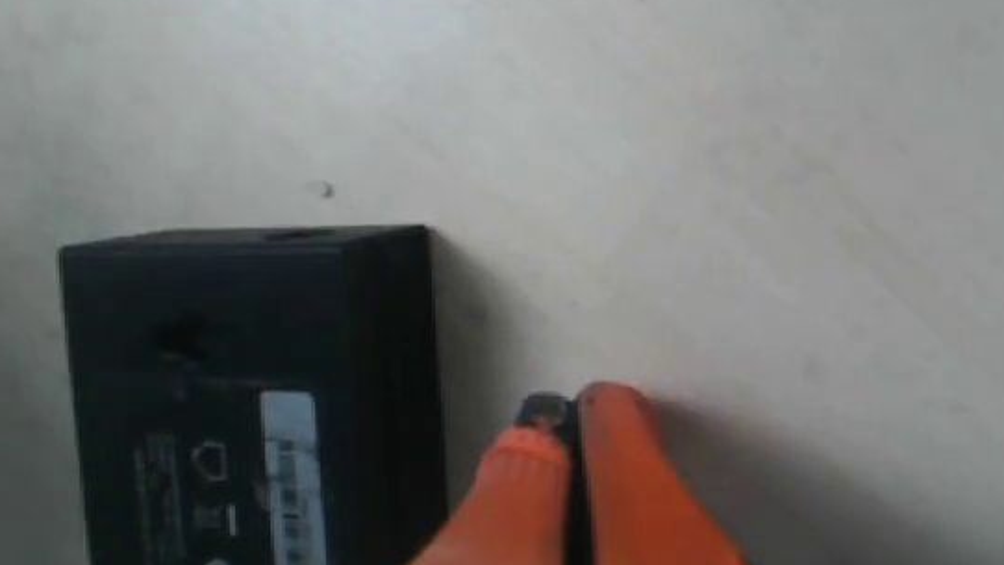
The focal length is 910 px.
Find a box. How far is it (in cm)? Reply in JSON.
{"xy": [254, 438], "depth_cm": 12.5}
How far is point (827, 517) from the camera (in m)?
0.12
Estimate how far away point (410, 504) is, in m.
0.13
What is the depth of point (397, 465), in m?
0.13
